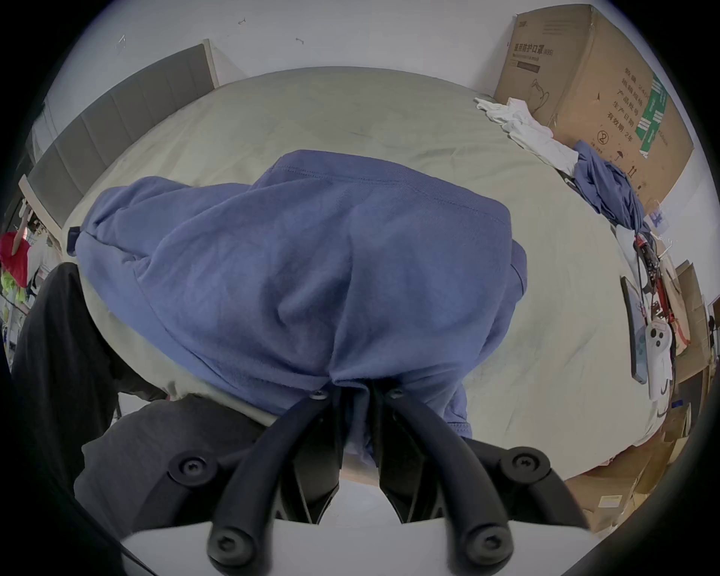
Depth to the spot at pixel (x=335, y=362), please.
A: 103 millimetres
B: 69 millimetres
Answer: A
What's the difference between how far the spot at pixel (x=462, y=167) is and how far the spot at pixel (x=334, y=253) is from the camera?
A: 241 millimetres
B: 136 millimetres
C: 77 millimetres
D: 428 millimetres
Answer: C
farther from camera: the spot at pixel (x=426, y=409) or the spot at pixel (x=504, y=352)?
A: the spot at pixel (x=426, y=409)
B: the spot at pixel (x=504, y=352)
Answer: B
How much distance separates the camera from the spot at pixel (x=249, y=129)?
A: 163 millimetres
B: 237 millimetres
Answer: B
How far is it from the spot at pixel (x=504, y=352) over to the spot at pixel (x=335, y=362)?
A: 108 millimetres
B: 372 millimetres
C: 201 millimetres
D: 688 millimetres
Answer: A
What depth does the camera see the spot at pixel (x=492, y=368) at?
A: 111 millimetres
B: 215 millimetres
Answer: A
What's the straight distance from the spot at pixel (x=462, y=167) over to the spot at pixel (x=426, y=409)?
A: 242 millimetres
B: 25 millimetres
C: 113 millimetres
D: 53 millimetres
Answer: A
